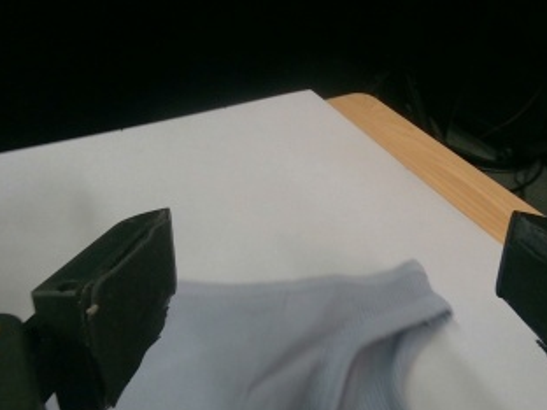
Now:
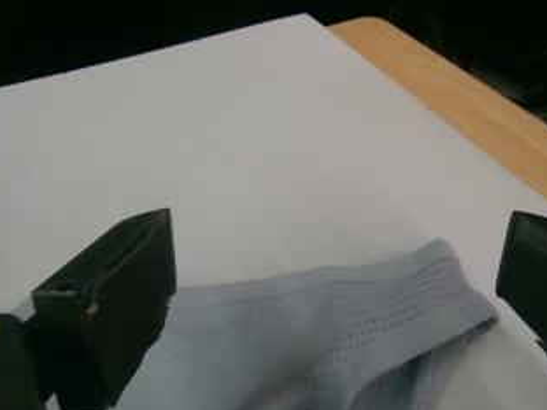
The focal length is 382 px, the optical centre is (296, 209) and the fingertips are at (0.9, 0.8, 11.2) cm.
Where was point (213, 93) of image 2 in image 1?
[238, 150]
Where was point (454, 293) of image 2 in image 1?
[423, 294]
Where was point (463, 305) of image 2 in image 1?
[428, 302]
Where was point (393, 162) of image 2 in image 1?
[378, 206]
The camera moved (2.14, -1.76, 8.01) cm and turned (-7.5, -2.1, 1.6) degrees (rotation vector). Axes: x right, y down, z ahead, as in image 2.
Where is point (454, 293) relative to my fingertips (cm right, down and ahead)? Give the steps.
In image 1: (423, 294)
Lens distortion: small
Without the rotation = (423, 294) rotated by (7.5, 2.1, -1.6) degrees = (438, 240)
Parallax in y = 240 − 293 = -53 px
Pixels from centre = 240 − 209 = 31 px
Depth = (focal length × move down − pixels from centre × move ahead) / parallax = (382 × (-1.76) − 31 × 8.01) / (-53) = (-672.32 − 248.31) / (-53) = -920.63 / (-53) = 17.4 cm
Right of the camera = (x − centre x) × depth / focal length = (454 − 296) × 17.4 / 382 = 7.2 cm
Down from the camera = (y − centre y) × depth / focal length = (293 − 209) × 17.4 / 382 = 3.8 cm
Offset = (right, down, depth) − fingertips = (7.2, 3.8, 17.4) − (0.9, 0.8, 11.2) = (6.3, 3.0, 6.2) cm
Would closing now pinch that exact spot? no
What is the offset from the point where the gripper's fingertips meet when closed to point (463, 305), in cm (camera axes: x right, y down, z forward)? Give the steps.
In image 1: (428, 302)
Lens distortion: small
Without the rotation = (428, 302) rotated by (7.5, 2.1, -1.6) degrees = (443, 247)
Parallax in y = 247 − 305 = -58 px
Pixels from centre = 247 − 209 = 38 px
Depth = (focal length × move down − pixels from centre × move ahead) / parallax = (382 × (-1.76) − 38 × 8.01) / (-58) = (-672.32 − 304.38) / (-58) = -976.7 / (-58) = 16.8 cm
Right of the camera = (x − centre x) × depth / focal length = (463 − 296) × 16.8 / 382 = 7.3 cm
Down from the camera = (y − centre y) × depth / focal length = (305 − 209) × 16.8 / 382 = 4.2 cm
Offset = (right, down, depth) − fingertips = (7.3, 4.2, 16.8) − (0.9, 0.8, 11.2) = (6.4, 3.4, 5.6) cm
Would closing now pinch that exact spot? no
